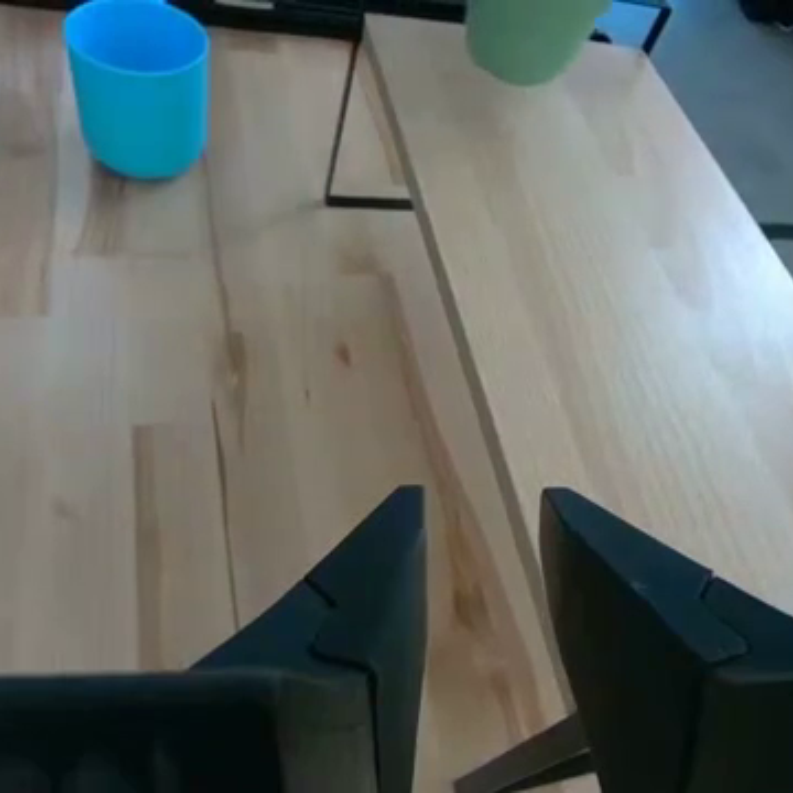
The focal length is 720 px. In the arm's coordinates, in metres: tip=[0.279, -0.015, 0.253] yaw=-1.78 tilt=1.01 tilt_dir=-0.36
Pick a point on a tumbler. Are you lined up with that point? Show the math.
Tumbler: pixel (529, 34)
Going straight down, the gripper lands at: (318, 781)
Gap right in the image ~ 0.059 m
Gap up in the image ~ 0.326 m
Image right, in the arm's axes = (cos(yaw), sin(yaw)) = (cos(-1.78), sin(-1.78)) = (-0.208, -0.978)
Image up, in the arm's axes = (-sin(yaw), cos(yaw)) = (0.978, -0.208)
Move = gap right * image right + gap up * image up = 0.059 * (-0.208, -0.978) + 0.326 * (0.978, -0.208) = (0.307, -0.126) m
New position = tip + move = (0.279, -0.015) + (0.307, -0.126) = (0.586, -0.141) m
Distance to move = sqrt(0.307**2 + (-0.126)**2) = 0.332 m
Lined up (within 0.02 m)? 0.332 >= 0.02, so no
